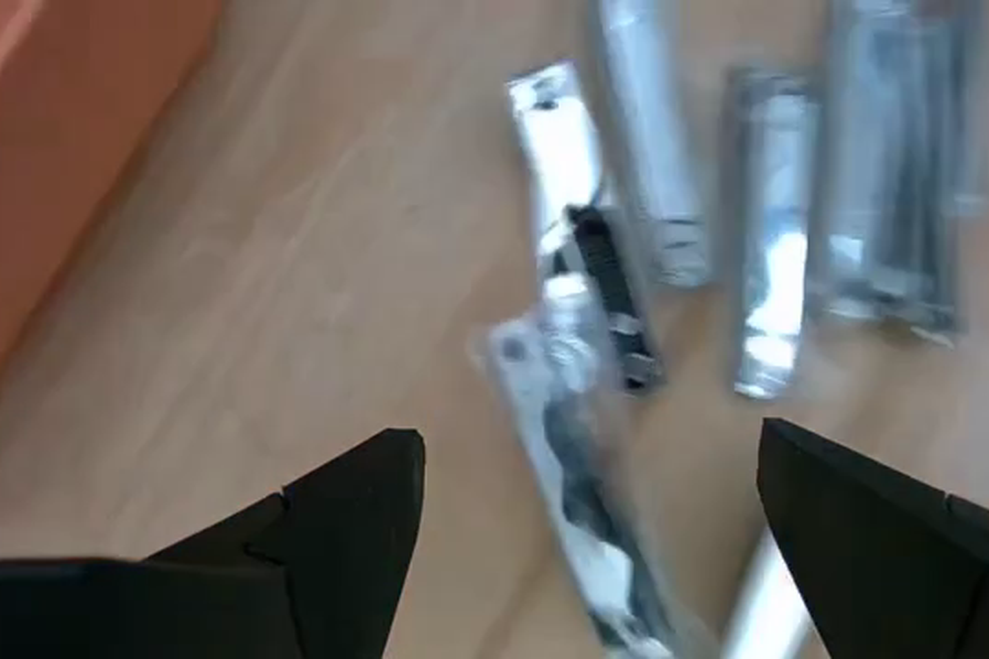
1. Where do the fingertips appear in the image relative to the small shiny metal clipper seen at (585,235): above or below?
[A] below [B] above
A
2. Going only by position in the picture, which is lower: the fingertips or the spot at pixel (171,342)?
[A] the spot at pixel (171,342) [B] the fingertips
B
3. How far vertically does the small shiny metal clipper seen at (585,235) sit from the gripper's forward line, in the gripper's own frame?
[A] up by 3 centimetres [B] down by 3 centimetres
A
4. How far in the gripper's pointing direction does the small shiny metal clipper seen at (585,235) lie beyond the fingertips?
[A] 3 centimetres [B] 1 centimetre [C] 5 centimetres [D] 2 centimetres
C
